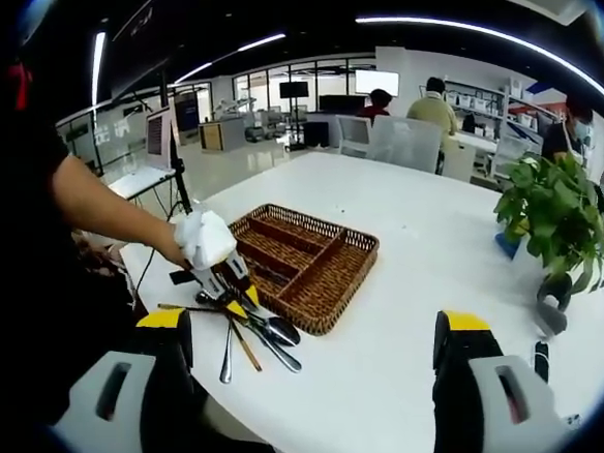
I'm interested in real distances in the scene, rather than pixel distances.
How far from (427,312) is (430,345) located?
2.93 inches

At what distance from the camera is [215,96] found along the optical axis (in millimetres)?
5500

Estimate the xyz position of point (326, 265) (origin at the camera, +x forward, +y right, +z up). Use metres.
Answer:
(0.475, 0.053, -0.086)

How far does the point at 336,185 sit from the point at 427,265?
0.502 meters

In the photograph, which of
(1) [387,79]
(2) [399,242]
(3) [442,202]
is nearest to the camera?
(2) [399,242]

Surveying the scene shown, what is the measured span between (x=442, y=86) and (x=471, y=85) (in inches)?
121.36

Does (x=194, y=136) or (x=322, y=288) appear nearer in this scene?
(x=322, y=288)

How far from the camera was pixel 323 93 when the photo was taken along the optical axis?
539.6cm

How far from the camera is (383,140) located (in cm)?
116.5

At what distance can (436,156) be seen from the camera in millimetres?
968

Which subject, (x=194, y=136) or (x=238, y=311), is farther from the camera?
(x=194, y=136)

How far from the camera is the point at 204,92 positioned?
544.6cm

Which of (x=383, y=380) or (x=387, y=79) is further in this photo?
(x=387, y=79)

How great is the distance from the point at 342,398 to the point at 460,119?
5.411 meters

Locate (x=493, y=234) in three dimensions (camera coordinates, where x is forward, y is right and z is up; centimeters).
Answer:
(50.7, 62.4, -3.6)

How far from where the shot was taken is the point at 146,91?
4.501 metres

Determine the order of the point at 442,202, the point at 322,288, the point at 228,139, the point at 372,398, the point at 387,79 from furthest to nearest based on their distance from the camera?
the point at 228,139 → the point at 387,79 → the point at 442,202 → the point at 322,288 → the point at 372,398

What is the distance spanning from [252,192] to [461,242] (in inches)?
29.60

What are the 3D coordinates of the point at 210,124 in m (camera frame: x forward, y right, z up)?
(4.603, -2.282, 2.470)

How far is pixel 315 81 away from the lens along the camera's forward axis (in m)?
4.860

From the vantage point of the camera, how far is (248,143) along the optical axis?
529.9 cm

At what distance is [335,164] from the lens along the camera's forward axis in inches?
42.65

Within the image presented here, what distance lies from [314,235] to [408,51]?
577.6 cm
